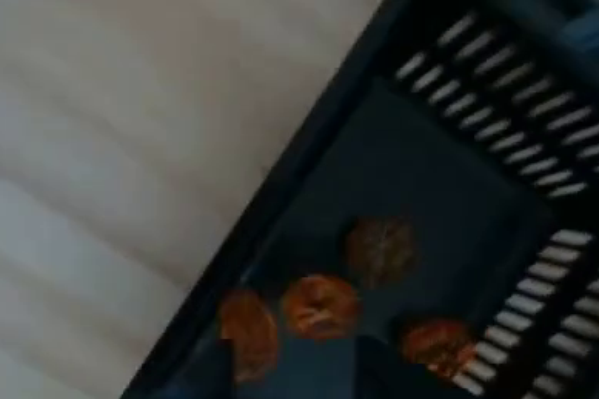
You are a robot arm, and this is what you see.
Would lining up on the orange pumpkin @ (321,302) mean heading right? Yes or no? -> Yes
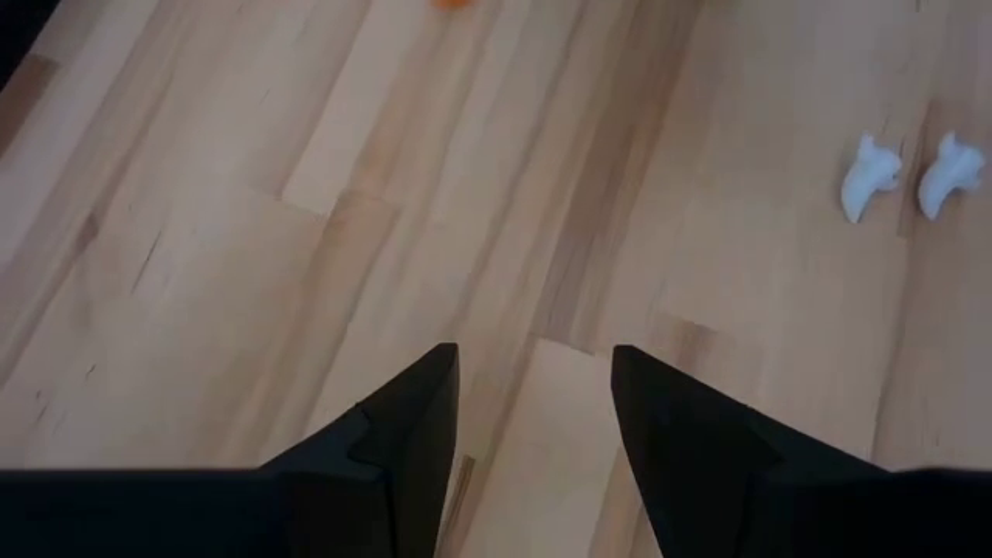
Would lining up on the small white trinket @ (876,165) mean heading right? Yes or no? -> Yes
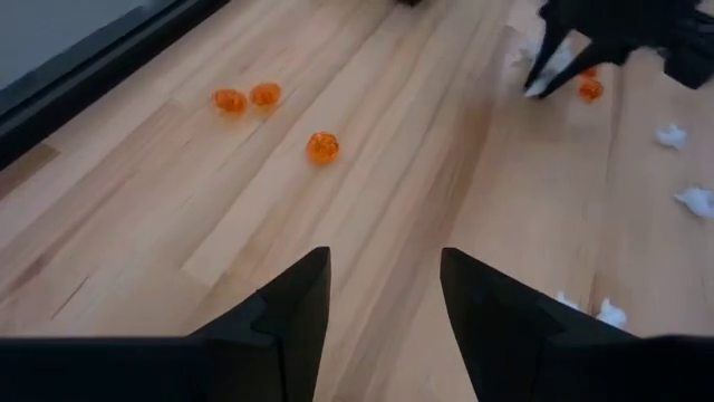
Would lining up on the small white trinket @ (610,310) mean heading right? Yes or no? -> Yes
